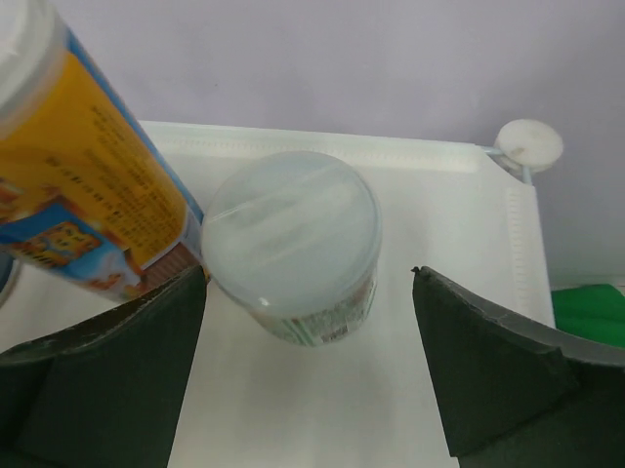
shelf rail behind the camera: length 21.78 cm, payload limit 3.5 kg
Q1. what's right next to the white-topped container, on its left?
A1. A taller orange and blue container is next to it on the left.

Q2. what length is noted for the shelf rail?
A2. 21.78 cm

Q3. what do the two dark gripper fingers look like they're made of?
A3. They look like matte black plastic or rubber.

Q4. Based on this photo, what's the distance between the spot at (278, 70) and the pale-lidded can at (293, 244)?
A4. The direct distance between the spot at (278, 70) and the pale-lidded can at (293, 244) works out to 157 mm.

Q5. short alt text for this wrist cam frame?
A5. Gripper over a white-topped cylindrical container

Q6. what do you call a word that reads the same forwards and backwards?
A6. It's called a palindrome.

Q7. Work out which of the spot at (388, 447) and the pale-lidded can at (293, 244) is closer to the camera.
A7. Between the spot at (388, 447) and the pale-lidded can at (293, 244), the one more in the foreground is the pale-lidded can at (293, 244).

